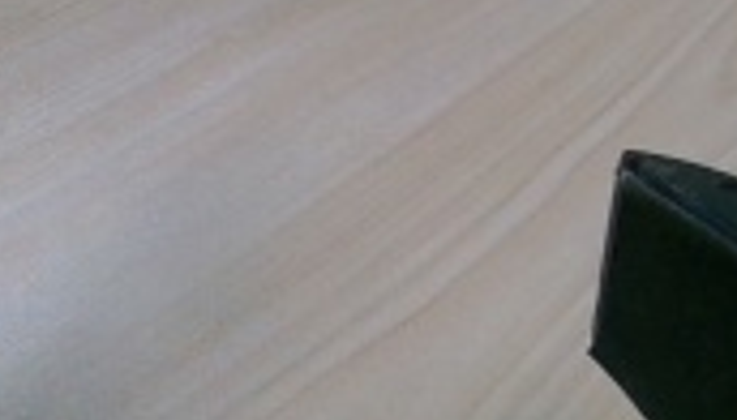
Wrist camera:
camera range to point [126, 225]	16 cm.
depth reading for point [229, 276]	16 cm.
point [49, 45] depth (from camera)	17 cm.
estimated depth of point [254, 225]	17 cm.
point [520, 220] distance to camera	20 cm.
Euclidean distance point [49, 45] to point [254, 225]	5 cm.
